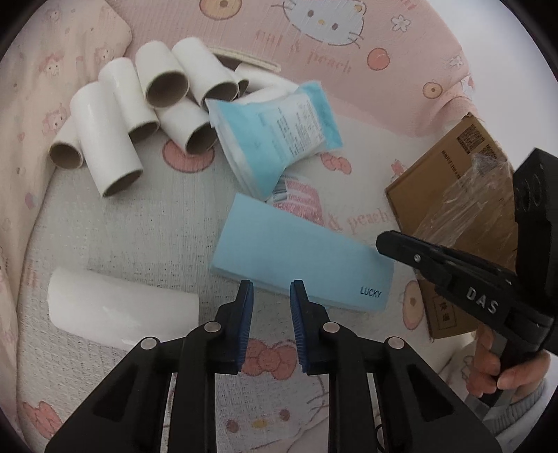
Please report the distance between the lens and pixel (144, 300). I need it in centimetres. Answer: 9.1 cm
Pixel (444, 211) or pixel (176, 354), which one's closer? Answer: pixel (176, 354)
Could you work out the distance between pixel (315, 399) and pixel (444, 211) (centimetres)? Answer: 25.7 cm
Find the real distance, not the image one, between pixel (176, 354) and pixel (330, 135). I need it in centimetres. Answer: 28.0 cm
Which is farther out, pixel (364, 317) or pixel (315, 399)? Answer: pixel (364, 317)
For pixel (157, 269) and pixel (330, 135), which is farther from the camera? Answer: pixel (330, 135)
Say how far pixel (157, 269) is from pixel (364, 317). I need it in centimetres. Answer: 19.7 cm
